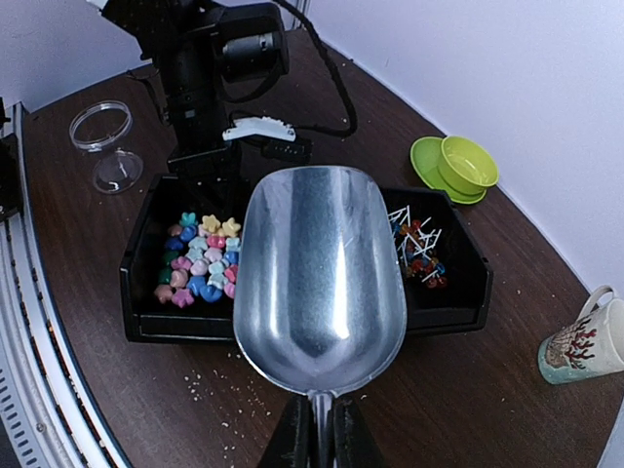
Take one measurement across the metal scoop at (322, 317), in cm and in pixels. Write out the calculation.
True size: about 5.8 cm
Edges: (234, 317), (406, 317)
Size in pixels = 406 - 234 = 172 px
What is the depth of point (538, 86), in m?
0.431
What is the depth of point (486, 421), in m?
0.327
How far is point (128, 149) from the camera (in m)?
0.443
